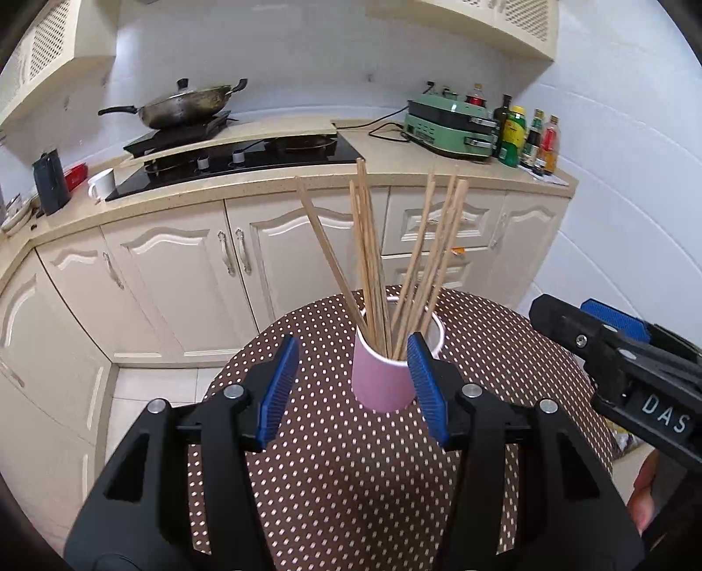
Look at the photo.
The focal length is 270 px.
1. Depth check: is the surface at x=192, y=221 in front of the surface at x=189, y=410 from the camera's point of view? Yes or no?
No.
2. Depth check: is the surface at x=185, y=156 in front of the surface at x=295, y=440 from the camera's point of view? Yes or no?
No.
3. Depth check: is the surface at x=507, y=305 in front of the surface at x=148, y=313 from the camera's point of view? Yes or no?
No.
